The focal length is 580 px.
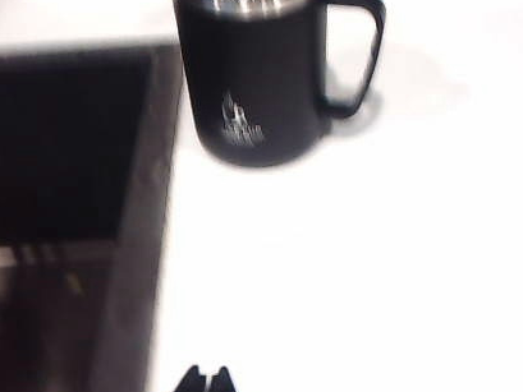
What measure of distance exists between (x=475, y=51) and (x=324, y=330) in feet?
0.865

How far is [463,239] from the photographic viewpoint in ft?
0.992

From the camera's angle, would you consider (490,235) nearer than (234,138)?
Yes

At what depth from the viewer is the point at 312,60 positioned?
0.308m

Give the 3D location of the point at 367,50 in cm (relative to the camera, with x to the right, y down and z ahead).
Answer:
(8.1, -11.1, 43.8)

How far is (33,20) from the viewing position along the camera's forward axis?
19.60 inches

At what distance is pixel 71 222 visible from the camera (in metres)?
0.513

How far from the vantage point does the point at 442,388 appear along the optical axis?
0.246 metres

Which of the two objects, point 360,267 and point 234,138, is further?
point 234,138

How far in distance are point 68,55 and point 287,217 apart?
0.239 metres

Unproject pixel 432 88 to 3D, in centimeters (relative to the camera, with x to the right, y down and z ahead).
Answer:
(11.8, -7.4, 39.6)

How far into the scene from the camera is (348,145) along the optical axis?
1.181ft

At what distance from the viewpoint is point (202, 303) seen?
0.285m

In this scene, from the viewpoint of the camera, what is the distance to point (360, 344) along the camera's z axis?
26.4 cm

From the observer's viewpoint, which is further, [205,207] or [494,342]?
[205,207]

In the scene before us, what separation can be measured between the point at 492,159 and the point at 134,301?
0.719ft

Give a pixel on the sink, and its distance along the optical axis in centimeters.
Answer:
(8,153), 49.9 centimeters

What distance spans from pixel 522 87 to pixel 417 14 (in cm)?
12.0

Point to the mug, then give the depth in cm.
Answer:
[260,51], 28.8 cm
